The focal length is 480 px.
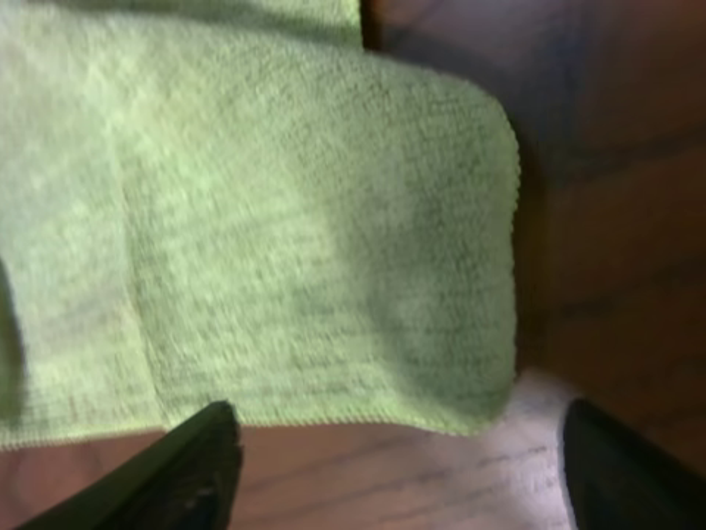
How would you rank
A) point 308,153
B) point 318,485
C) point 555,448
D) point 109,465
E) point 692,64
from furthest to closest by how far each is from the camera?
point 109,465, point 318,485, point 308,153, point 555,448, point 692,64

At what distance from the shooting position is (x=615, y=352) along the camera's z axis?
0.322 ft

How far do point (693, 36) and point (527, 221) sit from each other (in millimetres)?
48

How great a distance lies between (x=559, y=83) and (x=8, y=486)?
0.342m

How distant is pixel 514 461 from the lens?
0.371 feet

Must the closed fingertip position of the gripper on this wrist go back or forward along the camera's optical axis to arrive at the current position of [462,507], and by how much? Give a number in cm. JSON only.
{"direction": "forward", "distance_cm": 2.8}

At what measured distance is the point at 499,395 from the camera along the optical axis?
0.111 m

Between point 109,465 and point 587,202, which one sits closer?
point 587,202

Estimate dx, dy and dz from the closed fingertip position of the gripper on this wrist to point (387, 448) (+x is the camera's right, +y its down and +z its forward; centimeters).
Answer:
(0.2, 1.7, 4.0)

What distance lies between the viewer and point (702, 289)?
0.289 feet

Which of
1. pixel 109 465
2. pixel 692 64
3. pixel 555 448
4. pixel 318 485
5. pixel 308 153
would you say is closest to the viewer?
pixel 692 64

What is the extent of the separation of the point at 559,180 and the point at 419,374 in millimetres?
57

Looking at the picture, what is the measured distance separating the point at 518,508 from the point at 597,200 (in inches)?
2.99

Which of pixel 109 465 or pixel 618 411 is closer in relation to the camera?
pixel 618 411

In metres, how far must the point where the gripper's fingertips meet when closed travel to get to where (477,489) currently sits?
0.041

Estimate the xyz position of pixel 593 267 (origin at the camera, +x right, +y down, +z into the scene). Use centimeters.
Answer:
(5.2, 0.1, 10.0)

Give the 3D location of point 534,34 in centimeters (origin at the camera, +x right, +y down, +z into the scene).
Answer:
(4.1, -5.1, 10.3)

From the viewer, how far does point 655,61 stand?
8.9cm

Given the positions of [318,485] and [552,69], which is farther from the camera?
[318,485]

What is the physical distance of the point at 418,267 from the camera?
0.384 ft

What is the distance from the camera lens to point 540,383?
0.355 ft

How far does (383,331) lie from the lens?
0.406ft

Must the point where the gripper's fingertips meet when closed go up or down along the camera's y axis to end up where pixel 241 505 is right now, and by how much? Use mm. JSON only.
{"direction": "down", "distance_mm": 50}

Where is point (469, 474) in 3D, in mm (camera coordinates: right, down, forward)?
(30, 54, 120)

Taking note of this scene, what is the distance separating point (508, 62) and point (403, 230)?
4.6 centimetres

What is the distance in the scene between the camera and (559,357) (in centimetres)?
10.5
